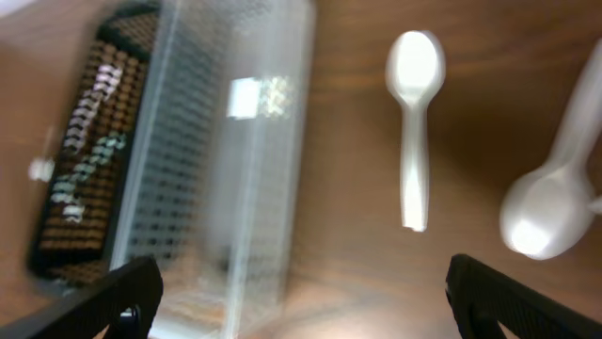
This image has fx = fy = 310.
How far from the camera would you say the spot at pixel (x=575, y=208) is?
about 20.6 cm

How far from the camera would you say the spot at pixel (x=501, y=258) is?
about 21.6 cm

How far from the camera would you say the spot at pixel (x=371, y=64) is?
about 29.0 cm

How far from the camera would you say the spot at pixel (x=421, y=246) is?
about 24.0 cm

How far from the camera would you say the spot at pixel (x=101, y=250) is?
about 35.0 cm

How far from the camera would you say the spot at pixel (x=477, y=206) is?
about 22.9 cm

